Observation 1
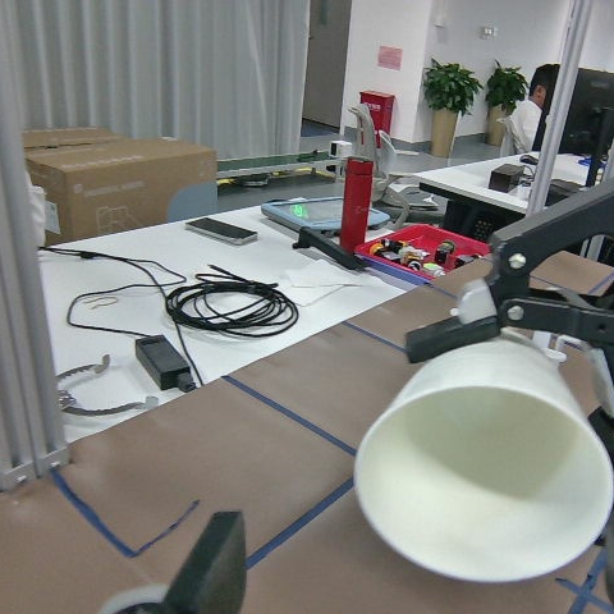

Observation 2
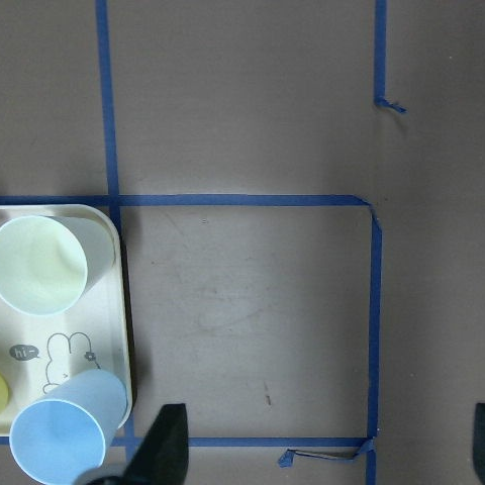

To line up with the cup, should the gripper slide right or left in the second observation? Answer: left
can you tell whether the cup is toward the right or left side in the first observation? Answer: right
